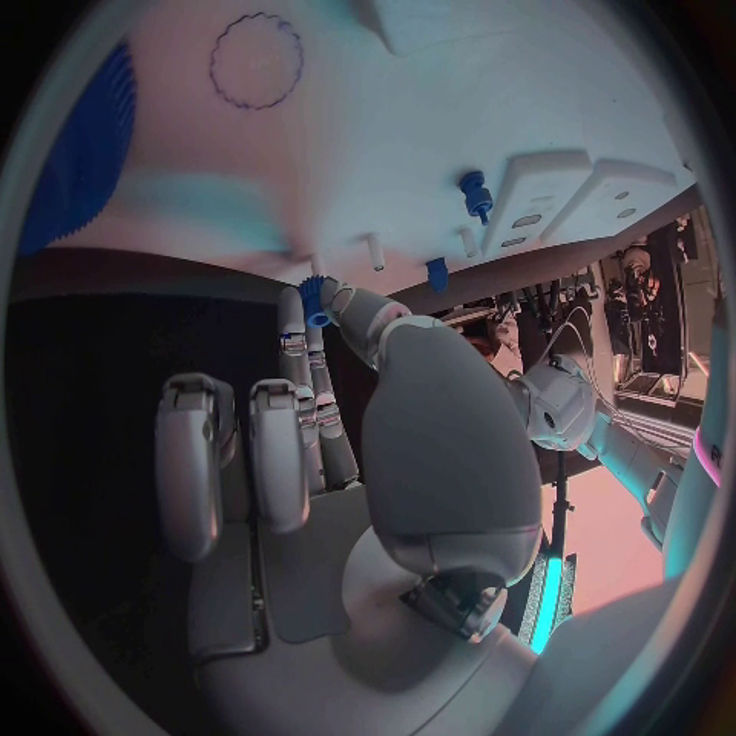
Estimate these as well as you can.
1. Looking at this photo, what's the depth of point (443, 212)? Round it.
The depth is 11 cm.
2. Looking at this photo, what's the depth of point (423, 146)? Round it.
The depth is 6 cm.
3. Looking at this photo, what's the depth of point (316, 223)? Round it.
The depth is 10 cm.
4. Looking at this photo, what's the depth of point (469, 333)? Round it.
The depth is 177 cm.
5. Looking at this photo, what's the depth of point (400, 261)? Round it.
The depth is 17 cm.
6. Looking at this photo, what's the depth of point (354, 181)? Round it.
The depth is 8 cm.
